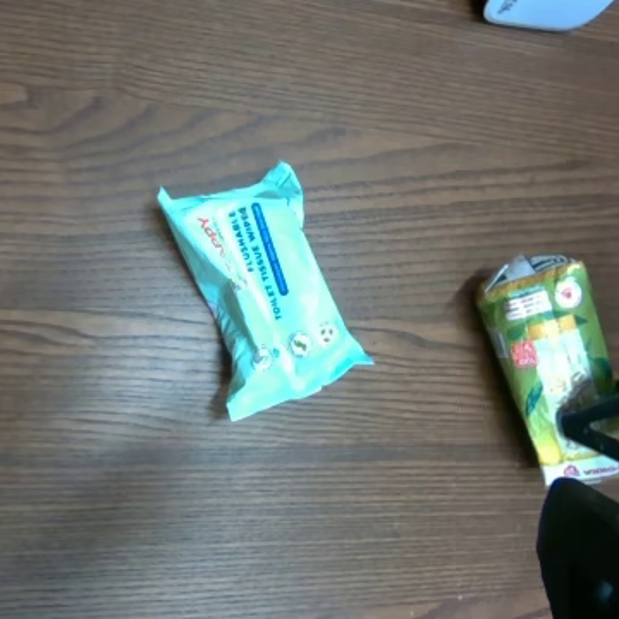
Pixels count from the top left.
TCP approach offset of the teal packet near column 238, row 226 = 0.205 m
